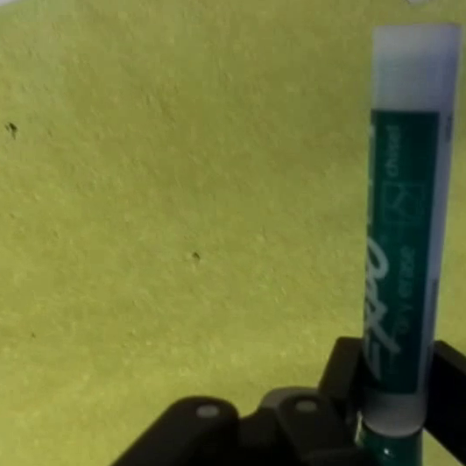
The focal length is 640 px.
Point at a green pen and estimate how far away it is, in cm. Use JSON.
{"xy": [414, 49], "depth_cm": 12.3}
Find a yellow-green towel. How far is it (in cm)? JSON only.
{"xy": [115, 128], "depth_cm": 31.1}
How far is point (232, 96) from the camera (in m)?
0.30
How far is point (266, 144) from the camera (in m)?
0.30
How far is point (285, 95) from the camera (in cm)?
29.9
